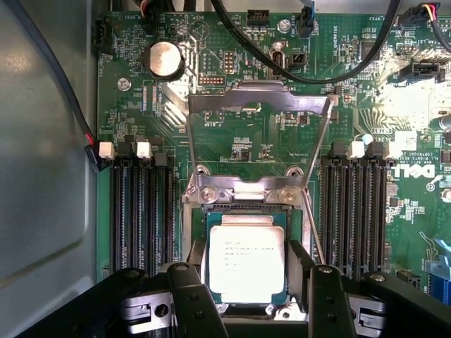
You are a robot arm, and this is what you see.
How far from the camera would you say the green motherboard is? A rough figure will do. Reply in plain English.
The camera is 17 cm from the green motherboard.

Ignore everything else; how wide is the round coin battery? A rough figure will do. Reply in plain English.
It's about 2 cm across.

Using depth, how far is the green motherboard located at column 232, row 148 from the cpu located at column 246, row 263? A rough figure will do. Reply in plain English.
That's roughly 7 cm.

